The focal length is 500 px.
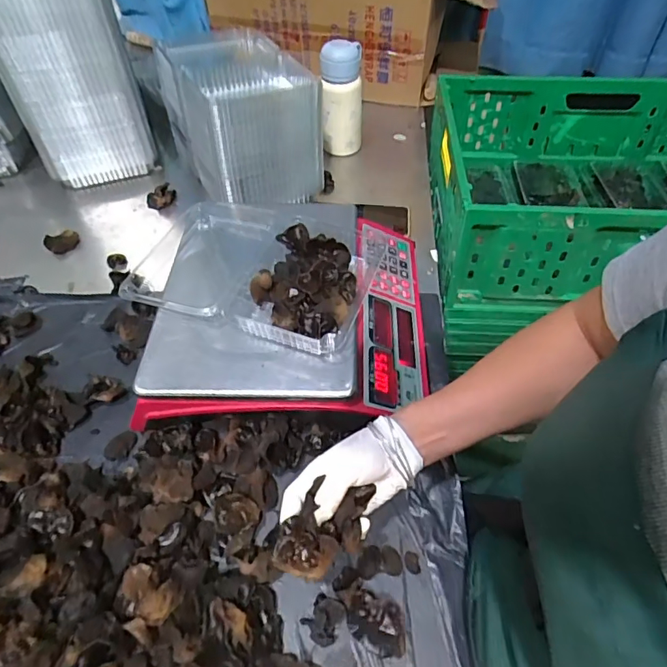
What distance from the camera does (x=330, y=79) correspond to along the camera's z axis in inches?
32.63

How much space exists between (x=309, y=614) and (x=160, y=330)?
1.034 ft

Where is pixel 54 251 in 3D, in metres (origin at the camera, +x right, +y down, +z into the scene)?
(-0.430, -0.129, 0.784)

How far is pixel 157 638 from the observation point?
436 mm

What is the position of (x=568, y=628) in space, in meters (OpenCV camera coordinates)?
(0.110, 0.136, 0.239)

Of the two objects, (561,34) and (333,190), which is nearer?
(333,190)

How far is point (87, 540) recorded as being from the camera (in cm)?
46.3

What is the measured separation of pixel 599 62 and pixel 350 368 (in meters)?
1.178

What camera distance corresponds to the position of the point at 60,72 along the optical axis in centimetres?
73.5

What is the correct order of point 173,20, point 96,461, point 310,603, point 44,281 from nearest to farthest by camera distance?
point 310,603 < point 96,461 < point 44,281 < point 173,20

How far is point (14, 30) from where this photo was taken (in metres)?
0.683

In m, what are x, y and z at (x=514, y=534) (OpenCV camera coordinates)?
(0.139, 0.153, 0.391)

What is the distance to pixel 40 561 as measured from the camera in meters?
0.447

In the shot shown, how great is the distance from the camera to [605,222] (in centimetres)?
60.4

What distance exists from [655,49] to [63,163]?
1.319 metres

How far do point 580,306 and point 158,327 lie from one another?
1.390 feet

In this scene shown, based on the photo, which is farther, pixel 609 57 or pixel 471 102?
pixel 609 57

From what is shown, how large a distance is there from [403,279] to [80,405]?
0.424 m

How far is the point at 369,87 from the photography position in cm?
101.5

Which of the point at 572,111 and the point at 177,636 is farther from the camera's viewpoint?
the point at 572,111

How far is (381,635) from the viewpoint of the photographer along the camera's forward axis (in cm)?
45.8

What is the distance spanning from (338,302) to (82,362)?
1.169ft

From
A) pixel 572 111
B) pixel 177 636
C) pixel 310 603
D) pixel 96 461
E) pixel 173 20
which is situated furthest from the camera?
pixel 173 20
